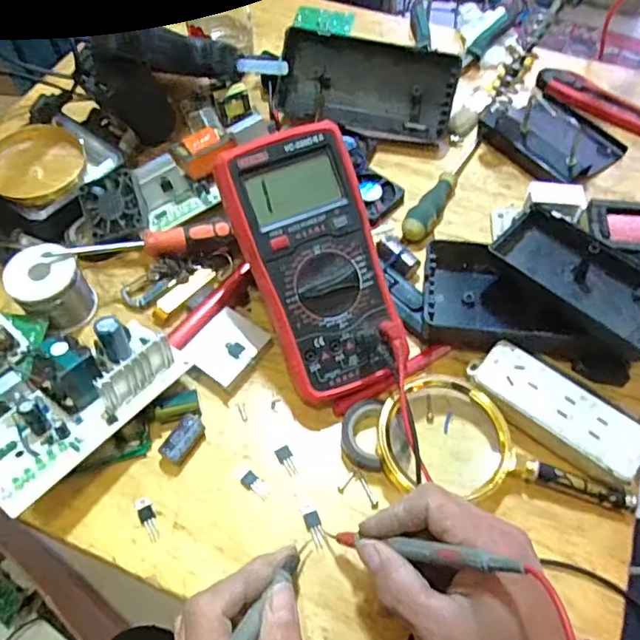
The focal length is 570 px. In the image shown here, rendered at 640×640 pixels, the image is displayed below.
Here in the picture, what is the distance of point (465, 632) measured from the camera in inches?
11.04

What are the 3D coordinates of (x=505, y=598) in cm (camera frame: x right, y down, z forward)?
(9.1, 13.7, 27.9)

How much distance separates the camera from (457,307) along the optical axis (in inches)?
17.33

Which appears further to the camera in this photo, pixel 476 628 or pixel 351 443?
pixel 351 443

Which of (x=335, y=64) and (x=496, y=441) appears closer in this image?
(x=496, y=441)

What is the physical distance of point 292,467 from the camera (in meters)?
0.40

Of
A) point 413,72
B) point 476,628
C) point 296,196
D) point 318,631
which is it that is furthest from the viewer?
point 413,72

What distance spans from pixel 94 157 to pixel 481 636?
48.0 cm

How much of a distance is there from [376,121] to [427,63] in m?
0.07

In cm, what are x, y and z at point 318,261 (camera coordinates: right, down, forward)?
(-0.1, -4.0, 39.0)

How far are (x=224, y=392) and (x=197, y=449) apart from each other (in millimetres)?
47

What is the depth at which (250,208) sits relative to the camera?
1.236 feet

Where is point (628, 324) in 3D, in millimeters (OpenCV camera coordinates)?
(216, 3, 397)

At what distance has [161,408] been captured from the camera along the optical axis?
403 mm

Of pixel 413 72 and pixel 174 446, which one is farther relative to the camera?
pixel 413 72

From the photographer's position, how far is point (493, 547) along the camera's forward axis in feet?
0.95

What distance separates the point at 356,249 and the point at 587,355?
19.9 centimetres

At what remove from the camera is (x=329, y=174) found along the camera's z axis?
1.272ft

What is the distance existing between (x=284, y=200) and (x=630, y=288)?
10.21 inches

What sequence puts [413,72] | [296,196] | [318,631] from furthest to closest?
1. [413,72]
2. [296,196]
3. [318,631]

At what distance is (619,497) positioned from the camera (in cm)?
37.1

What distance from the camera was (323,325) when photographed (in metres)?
0.39

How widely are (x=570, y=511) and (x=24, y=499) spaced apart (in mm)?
350
